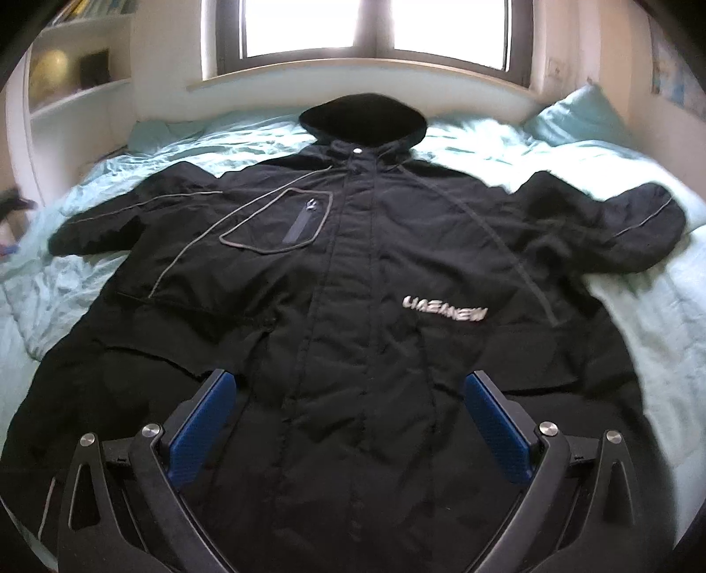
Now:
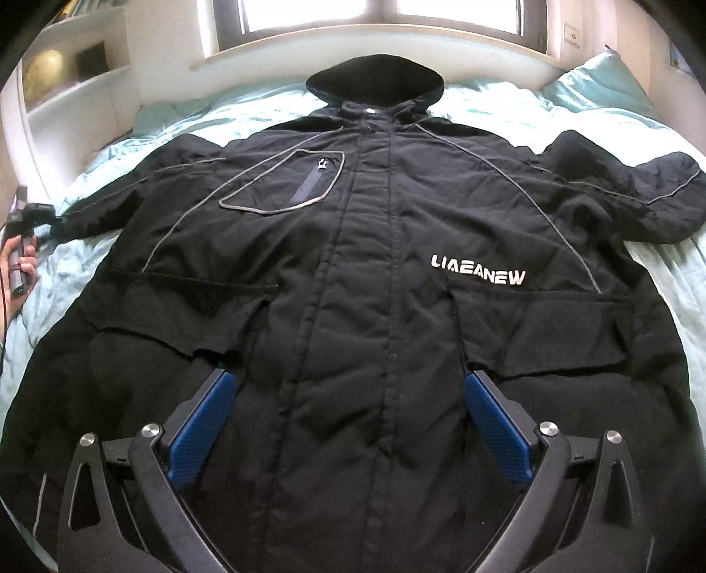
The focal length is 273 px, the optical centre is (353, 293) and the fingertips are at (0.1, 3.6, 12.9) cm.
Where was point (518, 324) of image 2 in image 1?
[479, 353]
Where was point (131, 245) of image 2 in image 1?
[136, 271]
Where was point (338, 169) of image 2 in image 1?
[326, 211]
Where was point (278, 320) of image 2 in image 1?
[277, 349]
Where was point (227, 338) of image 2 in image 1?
[233, 364]
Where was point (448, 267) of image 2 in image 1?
[417, 307]
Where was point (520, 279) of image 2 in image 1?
[481, 315]
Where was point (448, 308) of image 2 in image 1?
[416, 341]
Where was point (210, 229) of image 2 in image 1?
[213, 265]
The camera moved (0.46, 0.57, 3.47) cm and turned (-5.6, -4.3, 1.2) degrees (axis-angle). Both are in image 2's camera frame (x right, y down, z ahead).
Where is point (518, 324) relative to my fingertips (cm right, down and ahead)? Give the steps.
In image 1: (479, 353)
Lens distortion: too large to triangulate
Depth ~ 13.9 cm
Right of the camera ~ 9.8 cm
Down from the camera ~ 1.8 cm
From the fingertips = (right, down, depth) - fingertips = (9.8, 1.8, 13.9) - (0.1, 3.6, 12.9) = (9.7, -1.8, 1.0) cm
Between the fingers? no
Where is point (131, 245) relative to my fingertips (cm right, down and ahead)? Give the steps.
In image 1: (136, 271)
Lens distortion: too large to triangulate
Depth ~ 19.4 cm
Right of the camera ~ -21.4 cm
Down from the camera ~ -4.6 cm
From the fingertips = (right, down, depth) - fingertips = (-21.4, -4.6, 19.4) - (0.1, 3.6, 12.9) = (-21.5, -8.2, 6.5) cm
Between the fingers? no
